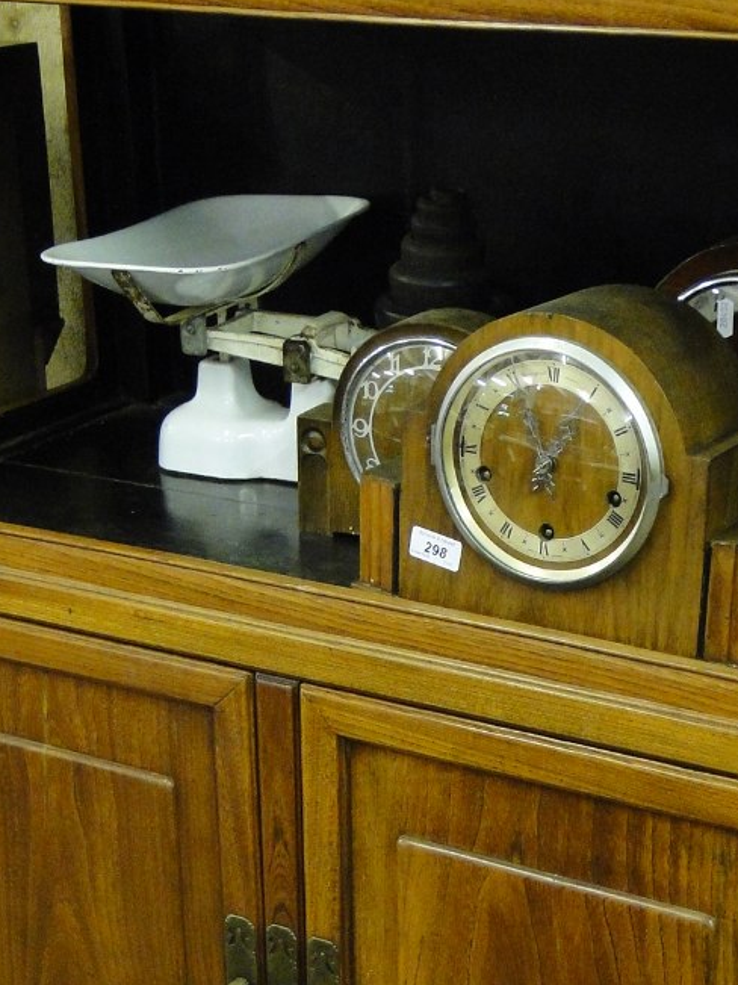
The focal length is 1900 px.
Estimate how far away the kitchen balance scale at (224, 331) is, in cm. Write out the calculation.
Edge pixels: (44, 253), (322, 253)
Real size: about 25.0 cm
Apparent size = 322 - 44 = 278 px
Distance = focal length * real size / apparent size = 1900 * 25.0 / 278 = 170.9 cm
